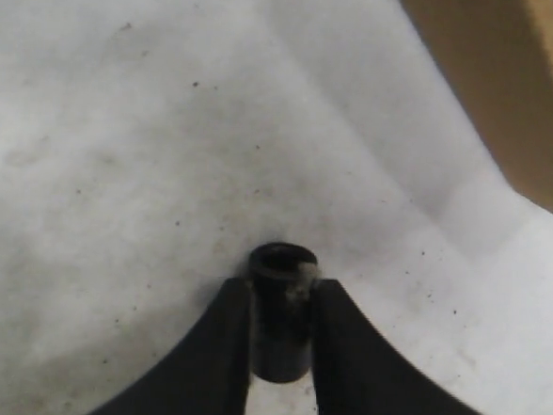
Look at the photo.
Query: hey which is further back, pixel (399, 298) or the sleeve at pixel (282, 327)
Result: Pixel (399, 298)
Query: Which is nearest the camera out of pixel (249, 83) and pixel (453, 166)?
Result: Pixel (249, 83)
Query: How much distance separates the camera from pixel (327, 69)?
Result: Around 111 mm
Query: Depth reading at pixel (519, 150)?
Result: Around 130 mm
